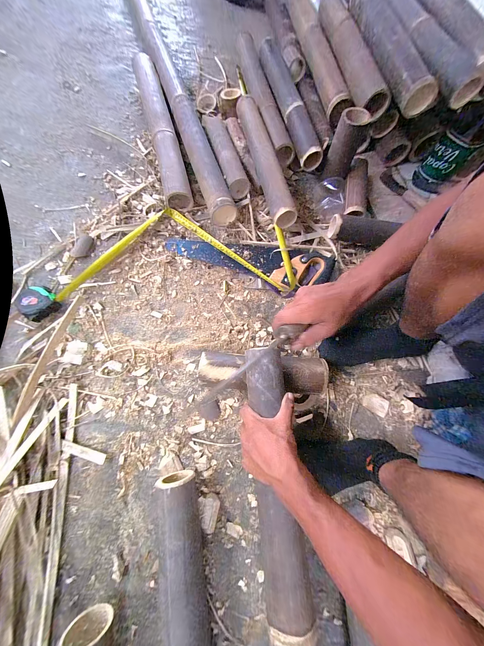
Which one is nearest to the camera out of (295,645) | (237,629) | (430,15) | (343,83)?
(295,645)

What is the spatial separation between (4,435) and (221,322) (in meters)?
0.50

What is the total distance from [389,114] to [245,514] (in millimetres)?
1047

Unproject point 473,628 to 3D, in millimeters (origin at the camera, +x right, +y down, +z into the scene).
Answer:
(202, 268, 185)

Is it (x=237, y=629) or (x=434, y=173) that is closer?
(x=237, y=629)

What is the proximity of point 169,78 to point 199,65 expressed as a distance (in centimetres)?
26.0

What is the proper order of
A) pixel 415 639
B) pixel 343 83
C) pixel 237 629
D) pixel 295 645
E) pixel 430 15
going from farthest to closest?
pixel 343 83 > pixel 430 15 > pixel 237 629 > pixel 295 645 > pixel 415 639

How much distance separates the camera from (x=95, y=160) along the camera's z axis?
68.1 cm

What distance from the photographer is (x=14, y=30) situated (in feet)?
2.72

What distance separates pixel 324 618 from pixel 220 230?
34.33 inches

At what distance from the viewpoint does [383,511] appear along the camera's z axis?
1.422ft

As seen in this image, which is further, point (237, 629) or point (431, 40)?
point (431, 40)

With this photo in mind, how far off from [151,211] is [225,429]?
2.101 ft

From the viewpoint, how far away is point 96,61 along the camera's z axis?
80.6 centimetres

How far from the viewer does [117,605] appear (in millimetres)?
386

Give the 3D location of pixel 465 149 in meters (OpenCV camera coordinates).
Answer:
(0.609, -0.472, 0.575)

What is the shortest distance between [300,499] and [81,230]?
0.79 metres

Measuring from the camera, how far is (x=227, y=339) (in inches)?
21.10

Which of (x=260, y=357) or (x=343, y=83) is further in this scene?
(x=343, y=83)

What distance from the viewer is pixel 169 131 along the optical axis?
63.7 cm

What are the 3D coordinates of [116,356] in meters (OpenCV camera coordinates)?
(-0.304, 0.080, 0.512)

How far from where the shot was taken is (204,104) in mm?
716

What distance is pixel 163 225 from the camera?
61.9 cm
